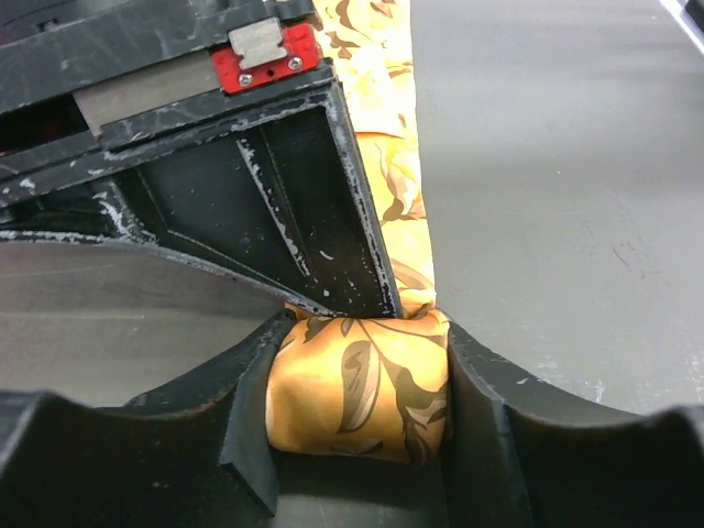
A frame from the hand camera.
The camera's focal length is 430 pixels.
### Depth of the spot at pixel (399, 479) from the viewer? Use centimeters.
12.6 centimeters

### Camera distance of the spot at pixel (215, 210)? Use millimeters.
111 millimeters

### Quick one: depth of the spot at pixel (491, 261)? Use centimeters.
16.9 centimeters

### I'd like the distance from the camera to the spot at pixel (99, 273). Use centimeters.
15.9 centimeters

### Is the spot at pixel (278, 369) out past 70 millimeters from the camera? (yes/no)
yes

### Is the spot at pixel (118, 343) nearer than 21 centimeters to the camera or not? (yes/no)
yes

